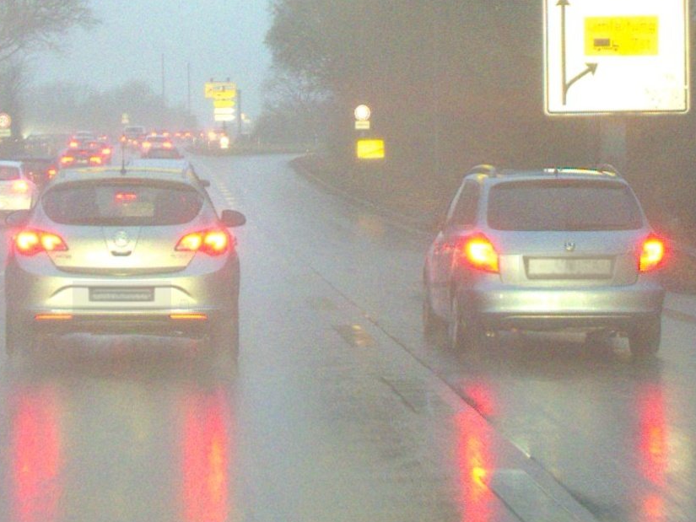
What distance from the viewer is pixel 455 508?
47762 millimetres

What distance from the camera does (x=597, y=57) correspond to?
1878 inches

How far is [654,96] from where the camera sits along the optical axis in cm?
4778

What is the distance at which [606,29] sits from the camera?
47734mm
